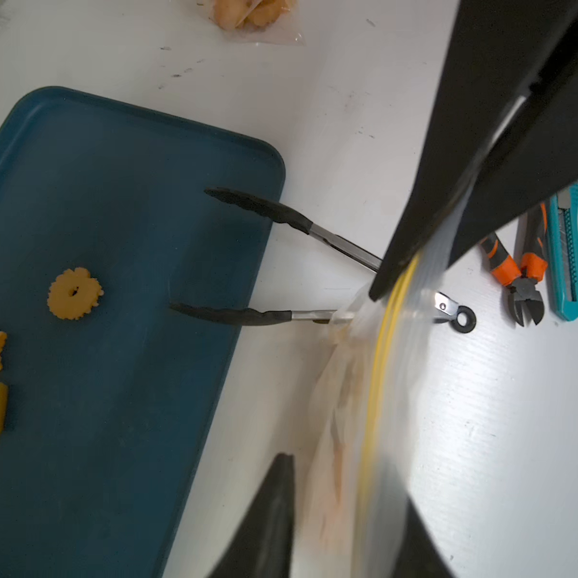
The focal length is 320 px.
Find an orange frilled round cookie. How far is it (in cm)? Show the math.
Position in the image: (75, 292)
Edge pixels: (57, 276), (87, 312)
Span in the image = √((87 − 57)² + (312 − 276)²) = 47 px
True span ≈ 4.1 cm
Distance from the camera = focal length × true span / span in the image = 320 × 4.1 / 47 = 27.9 cm
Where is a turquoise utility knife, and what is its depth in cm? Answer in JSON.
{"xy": [560, 245], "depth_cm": 30.7}
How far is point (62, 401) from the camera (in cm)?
25.2
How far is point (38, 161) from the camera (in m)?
0.30
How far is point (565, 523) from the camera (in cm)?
25.5
